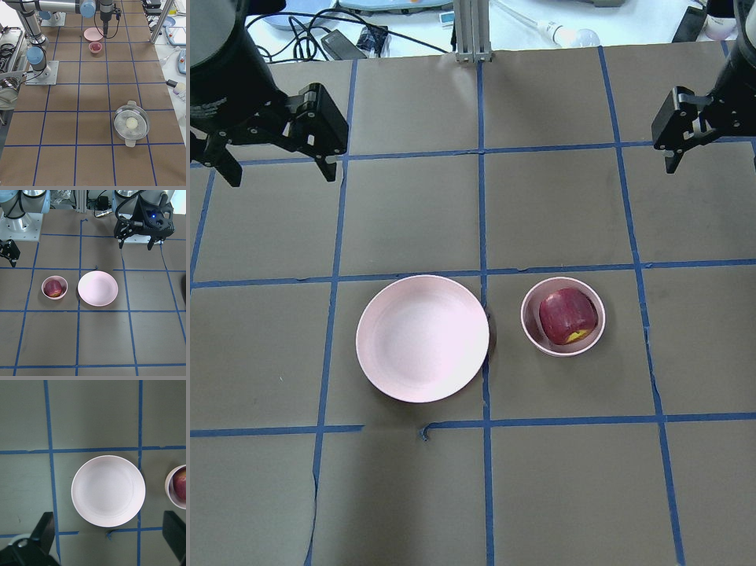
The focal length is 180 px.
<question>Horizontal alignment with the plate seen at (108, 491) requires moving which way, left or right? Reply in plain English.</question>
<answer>Confirmed: right.</answer>
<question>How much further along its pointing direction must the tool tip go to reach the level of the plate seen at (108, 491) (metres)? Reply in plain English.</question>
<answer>0.336 m.</answer>
